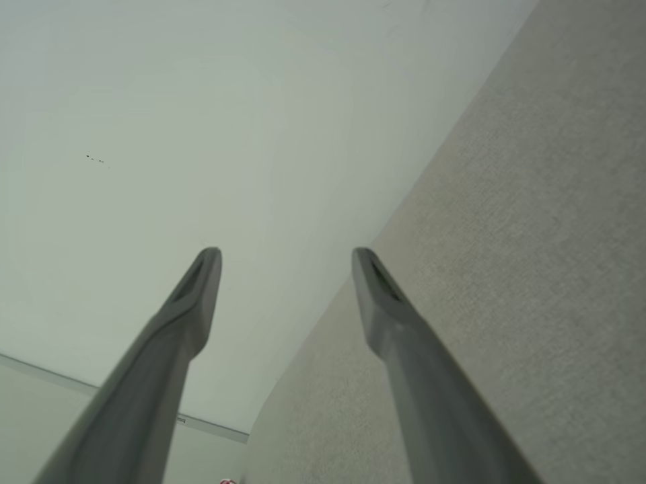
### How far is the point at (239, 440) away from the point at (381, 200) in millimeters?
962 millimeters

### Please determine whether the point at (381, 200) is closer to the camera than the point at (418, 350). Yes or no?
no

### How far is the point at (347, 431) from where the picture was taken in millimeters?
329 millimeters

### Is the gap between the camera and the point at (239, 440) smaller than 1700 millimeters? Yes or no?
yes

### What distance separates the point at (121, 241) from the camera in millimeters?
689 millimeters

